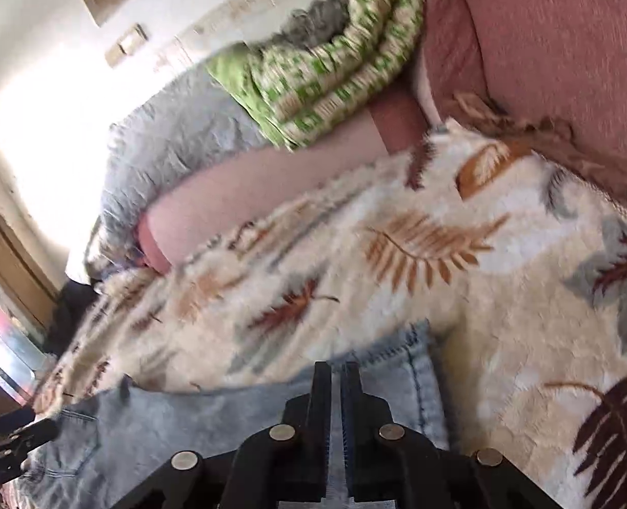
<question>Say the depth of point (145, 204). Report lengths in centimeters.</question>
<answer>77</answer>
<question>Estimate the camera's range to point (320, 233). Report lengths in centimeters.</question>
<answer>46</answer>
<question>I want the one farther from the camera, point (530, 113) or point (464, 278).</question>
<answer>point (530, 113)</answer>
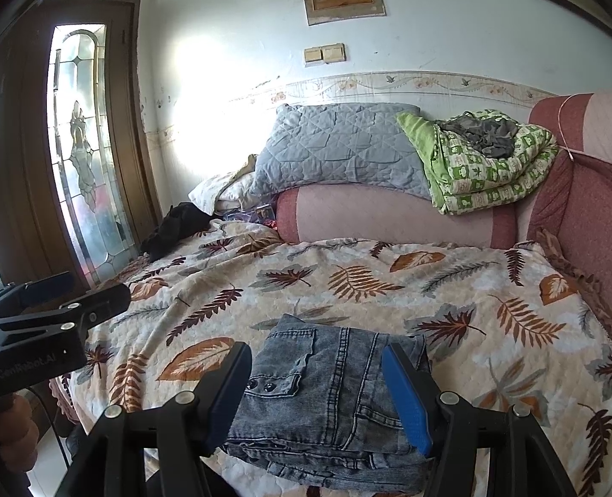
<question>Say the depth of point (189, 153). Report lengths in centimeters.</question>
<answer>125</answer>
<question>Estimate the camera's range to point (416, 154). Report lengths in centimeters.</question>
<answer>67</answer>
<question>I want the one farther from the camera, point (388, 101) or point (135, 370).</question>
<answer>point (388, 101)</answer>
